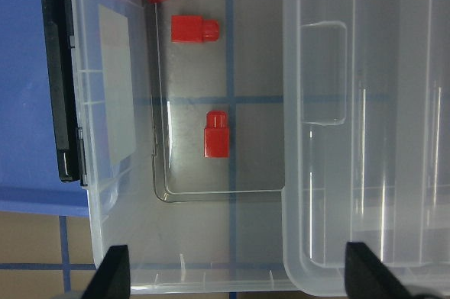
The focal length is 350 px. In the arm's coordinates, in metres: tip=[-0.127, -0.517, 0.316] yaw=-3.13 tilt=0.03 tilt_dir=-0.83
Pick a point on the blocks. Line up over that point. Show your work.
Blocks: pixel (216, 133)
Going straight down, the gripper lands at: (223, 149)
Offset right in the picture ~ -0.008 m
Offset up in the picture ~ 0.019 m
Picture right, in the arm's axes = (cos(yaw), sin(yaw)) = (cos(-3.13), sin(-3.13)) = (-1.000, -0.012)
Picture up, in the arm's axes = (-sin(yaw), cos(yaw)) = (0.012, -1.000)
Move = offset right * picture right + offset up * picture up = -0.008 * (-1.000, -0.012) + 0.019 * (0.012, -1.000) = (0.008, -0.019) m
Target = tip + move = (-0.127, -0.517) + (0.008, -0.019) = (-0.119, -0.536) m
Length of the move = sqrt(0.008**2 + (-0.019)**2) = 0.021 m
Already lined up (within 0.02 m)? 0.021 >= 0.02, so no
